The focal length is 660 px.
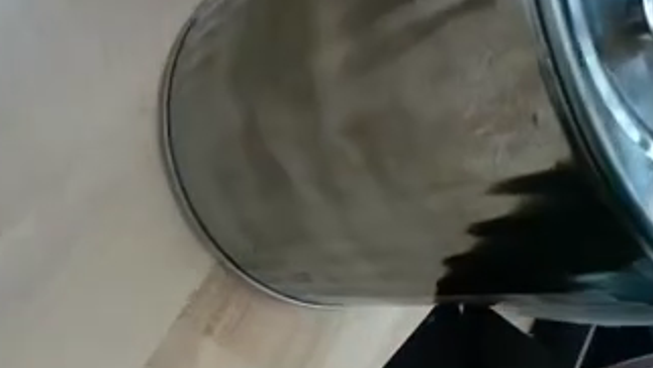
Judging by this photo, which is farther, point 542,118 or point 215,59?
point 215,59

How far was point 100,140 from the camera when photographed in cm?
12.5

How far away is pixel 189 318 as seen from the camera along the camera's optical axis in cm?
13.1

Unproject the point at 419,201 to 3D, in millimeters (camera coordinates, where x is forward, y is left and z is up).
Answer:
(91, -13, -2)

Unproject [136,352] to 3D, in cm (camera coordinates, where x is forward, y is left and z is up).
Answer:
(12.5, 3.5, -3.2)

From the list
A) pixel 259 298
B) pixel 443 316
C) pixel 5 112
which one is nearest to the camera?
pixel 443 316

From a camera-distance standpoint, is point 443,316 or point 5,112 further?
point 5,112

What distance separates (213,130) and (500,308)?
0.059m

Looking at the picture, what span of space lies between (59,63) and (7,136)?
1.6 cm

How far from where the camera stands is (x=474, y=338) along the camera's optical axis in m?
0.088

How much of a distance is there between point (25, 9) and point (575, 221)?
99 mm

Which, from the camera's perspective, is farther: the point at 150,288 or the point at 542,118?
the point at 150,288

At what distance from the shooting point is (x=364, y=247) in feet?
0.345

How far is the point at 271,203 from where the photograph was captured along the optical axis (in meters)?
0.114

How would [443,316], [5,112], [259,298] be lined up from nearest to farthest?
[443,316]
[5,112]
[259,298]

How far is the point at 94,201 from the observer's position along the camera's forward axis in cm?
12.3

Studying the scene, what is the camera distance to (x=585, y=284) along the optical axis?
87 mm

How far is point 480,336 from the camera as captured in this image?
0.089 metres

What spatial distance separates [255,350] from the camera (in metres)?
0.138

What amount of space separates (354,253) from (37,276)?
0.180ft

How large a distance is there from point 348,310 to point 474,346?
0.068 meters

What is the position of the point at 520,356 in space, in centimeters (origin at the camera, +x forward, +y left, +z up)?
(8.0, -2.5, -2.2)
